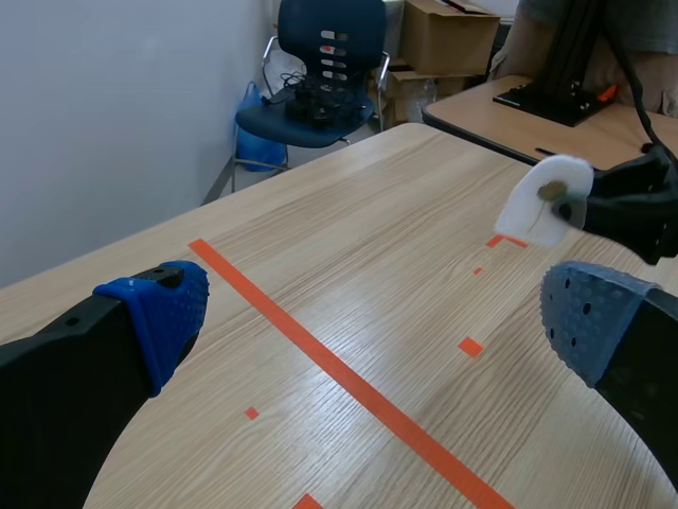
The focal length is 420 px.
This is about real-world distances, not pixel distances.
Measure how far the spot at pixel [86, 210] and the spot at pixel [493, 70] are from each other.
117.3 centimeters
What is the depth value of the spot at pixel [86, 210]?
102.7 centimeters
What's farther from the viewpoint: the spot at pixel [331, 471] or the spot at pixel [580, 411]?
the spot at pixel [580, 411]
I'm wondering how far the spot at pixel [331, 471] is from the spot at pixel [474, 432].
12.3 centimeters
